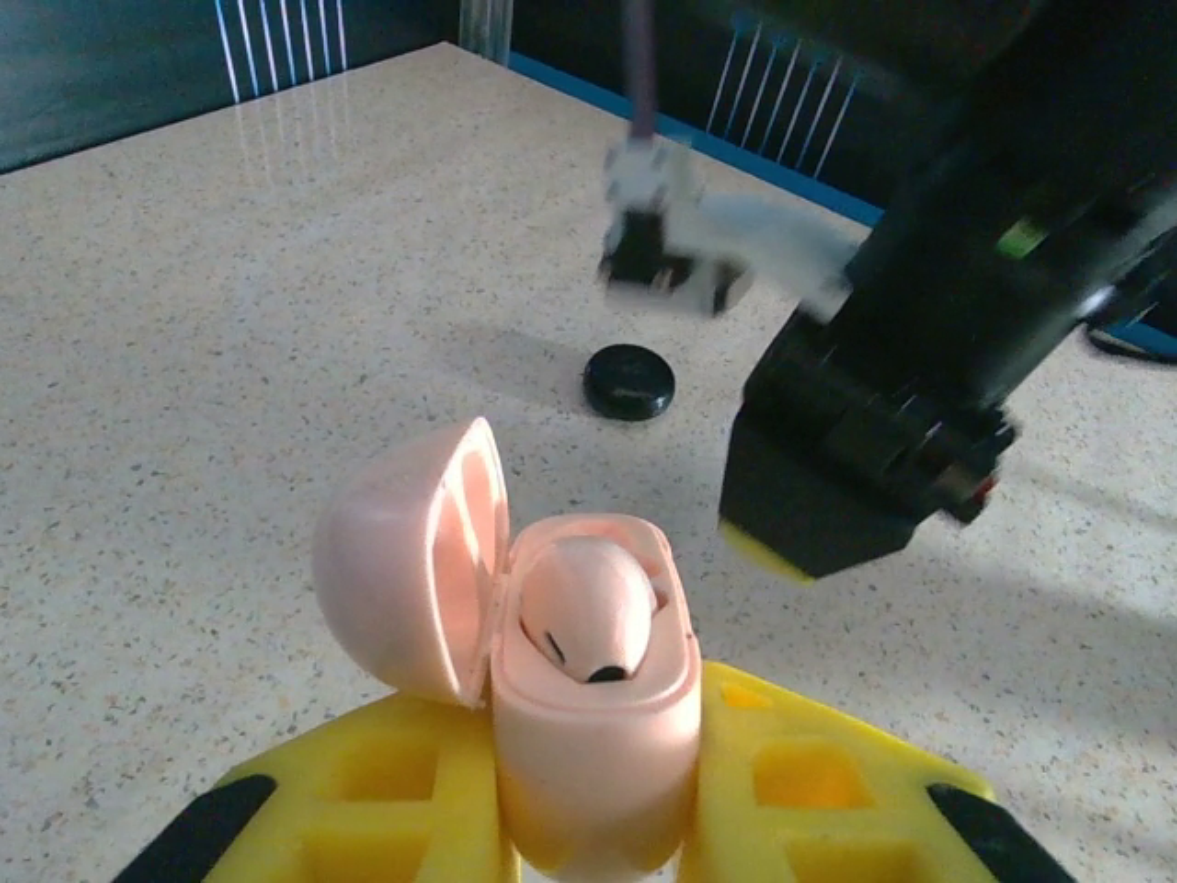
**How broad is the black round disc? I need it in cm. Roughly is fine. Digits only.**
5

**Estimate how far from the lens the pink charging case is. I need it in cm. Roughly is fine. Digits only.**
6

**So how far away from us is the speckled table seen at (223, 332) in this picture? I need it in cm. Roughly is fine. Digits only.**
37

